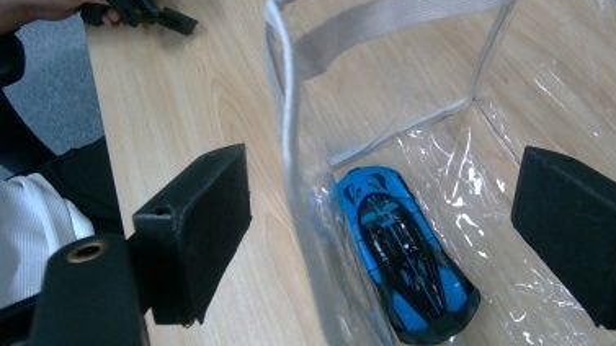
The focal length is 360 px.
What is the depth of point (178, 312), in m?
0.068
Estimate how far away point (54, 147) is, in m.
1.085
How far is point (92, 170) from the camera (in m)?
0.416
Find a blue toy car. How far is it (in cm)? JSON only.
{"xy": [428, 296], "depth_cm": 26.1}
